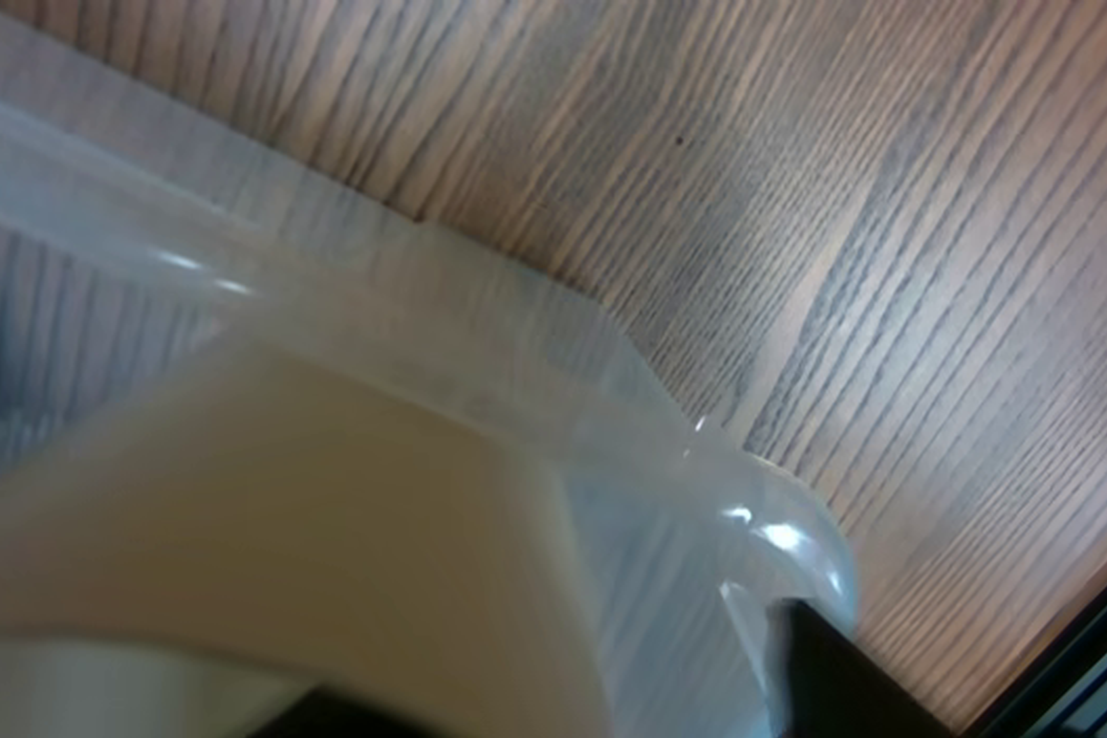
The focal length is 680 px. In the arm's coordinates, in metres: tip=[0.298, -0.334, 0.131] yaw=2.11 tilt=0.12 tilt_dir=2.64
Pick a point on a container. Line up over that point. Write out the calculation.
Container: at (91, 168)
Spot straight below the gripper: (572, 322)
Gap right in the image ≈ -0.132 m
Gap up in the image ≈ 0.049 m
Image right, in the arm's axes = (cos(yaw), sin(yaw)) = (cos(2.11), sin(2.11)) = (-0.513, 0.858)
Image up, in the arm's axes = (-sin(yaw), cos(yaw)) = (-0.858, -0.513)
Move = gap right · image right + gap up · image up = -0.132 · (-0.513, 0.858) + 0.049 · (-0.858, -0.513) = (0.026, -0.138) m
Target = tip + move = (0.298, -0.334) + (0.026, -0.138) = (0.324, -0.472) m
Length of the move = √(0.026² + (-0.138)²) = 0.140 m
Lined up before the move (within 0.02 m)? 0.140 ≥ 0.02, so no
